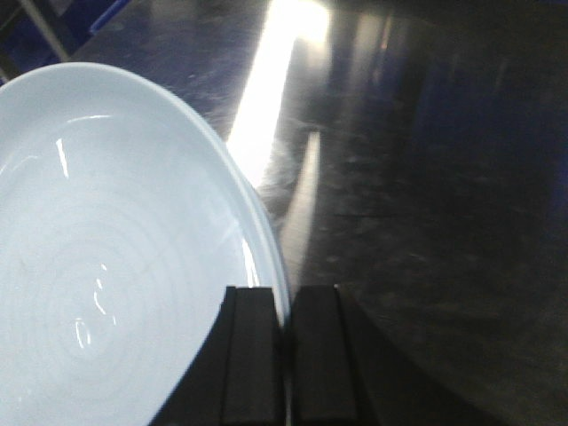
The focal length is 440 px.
Give the pixel coordinates of the plates. Not visible? Then just say "absent".

(106, 257)

